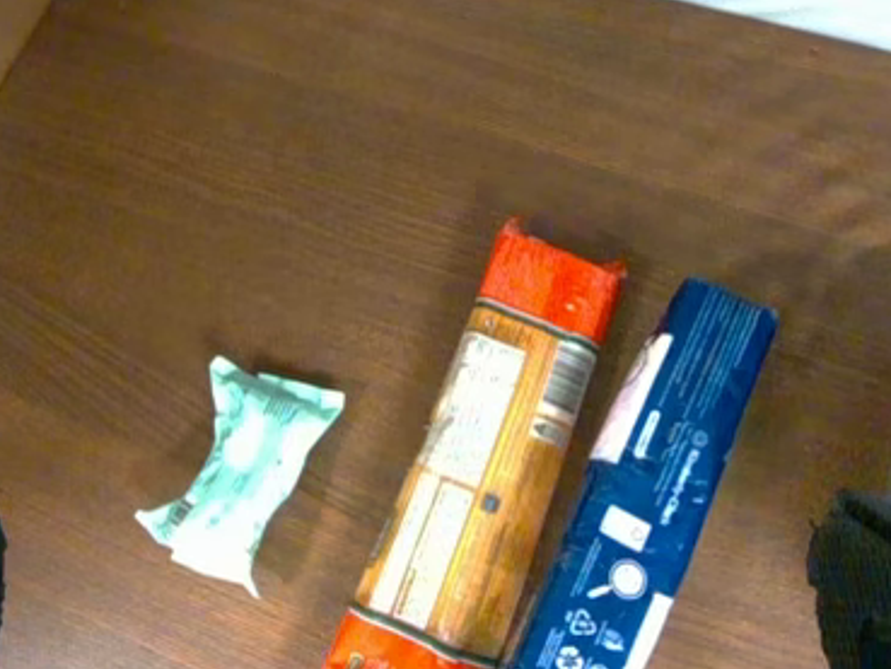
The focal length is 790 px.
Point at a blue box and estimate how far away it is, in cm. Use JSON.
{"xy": [585, 641], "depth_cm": 36.3}
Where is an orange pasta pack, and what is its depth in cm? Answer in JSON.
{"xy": [428, 617], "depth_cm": 40.8}
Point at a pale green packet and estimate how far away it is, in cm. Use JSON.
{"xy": [278, 411], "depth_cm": 45.8}
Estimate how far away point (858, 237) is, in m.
0.493
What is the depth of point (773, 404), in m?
0.463
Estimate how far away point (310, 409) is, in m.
0.467
